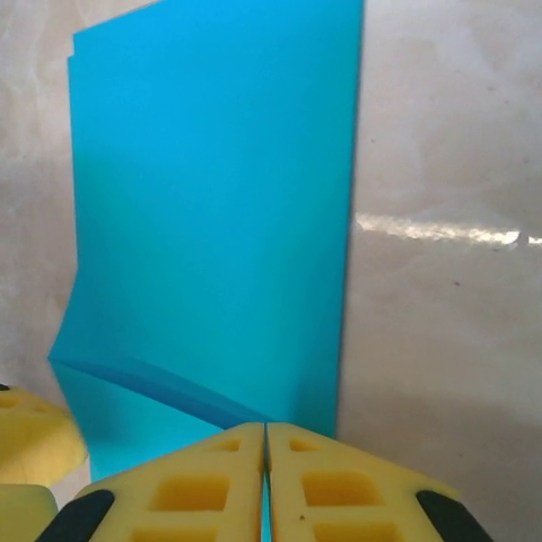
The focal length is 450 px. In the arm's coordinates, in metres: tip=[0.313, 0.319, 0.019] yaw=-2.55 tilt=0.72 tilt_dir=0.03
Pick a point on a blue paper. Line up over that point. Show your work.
Blue paper: pixel (215, 107)
Spot straight below the gripper: (291, 428)
Gap right in the image ~ -0.020 m
Gap up in the image ~ 0.074 m
Image right, in the arm's axes = (cos(yaw), sin(yaw)) = (cos(-2.55), sin(-2.55)) = (-0.830, -0.558)
Image up, in the arm's axes = (-sin(yaw), cos(yaw)) = (0.558, -0.830)
Move = gap right * image right + gap up * image up = -0.020 * (-0.830, -0.558) + 0.074 * (0.558, -0.830) = (0.058, -0.050) m
Target = tip + move = (0.313, 0.319) + (0.058, -0.050) = (0.371, 0.269) m
Distance to move = sqrt(0.058**2 + (-0.050)**2) = 0.077 m
Lined up to begin with (within 0.02 m)? 0.077 >= 0.02, so no
